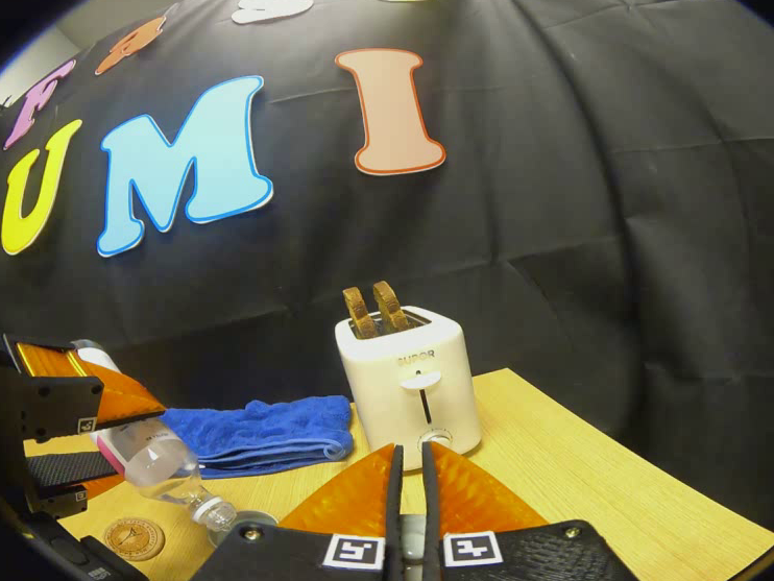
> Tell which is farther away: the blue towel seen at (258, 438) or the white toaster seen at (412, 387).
the blue towel
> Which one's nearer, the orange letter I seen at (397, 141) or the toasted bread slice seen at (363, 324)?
the toasted bread slice
